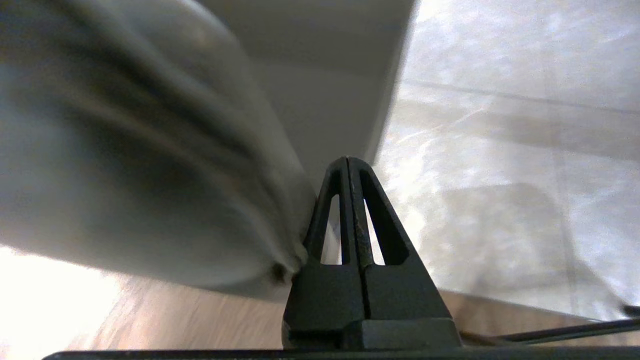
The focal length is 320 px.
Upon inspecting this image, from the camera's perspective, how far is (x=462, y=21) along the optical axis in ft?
3.641

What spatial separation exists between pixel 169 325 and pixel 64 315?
0.873ft

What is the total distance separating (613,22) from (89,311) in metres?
1.777

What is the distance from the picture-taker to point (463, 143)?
0.917m

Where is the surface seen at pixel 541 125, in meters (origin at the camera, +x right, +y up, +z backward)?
(0.629, 0.170, -0.931)

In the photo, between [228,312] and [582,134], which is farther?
[582,134]

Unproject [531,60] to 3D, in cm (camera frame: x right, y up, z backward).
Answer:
(66.6, 39.5, -102.9)

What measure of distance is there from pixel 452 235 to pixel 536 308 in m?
0.237

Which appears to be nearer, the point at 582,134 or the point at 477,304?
the point at 477,304

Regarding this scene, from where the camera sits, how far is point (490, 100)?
3.190 feet

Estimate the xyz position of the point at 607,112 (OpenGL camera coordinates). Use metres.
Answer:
(0.827, 0.208, -0.938)

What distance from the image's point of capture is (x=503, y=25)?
1096 millimetres

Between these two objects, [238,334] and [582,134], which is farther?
[582,134]

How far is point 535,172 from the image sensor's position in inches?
34.28

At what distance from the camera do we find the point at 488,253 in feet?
2.595

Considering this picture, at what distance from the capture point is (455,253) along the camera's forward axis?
795 millimetres

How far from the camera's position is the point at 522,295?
2.461ft

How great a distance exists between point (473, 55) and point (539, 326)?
0.803m

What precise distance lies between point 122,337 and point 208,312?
0.675 feet

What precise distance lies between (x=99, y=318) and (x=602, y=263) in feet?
3.965

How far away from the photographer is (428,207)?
84.5 cm
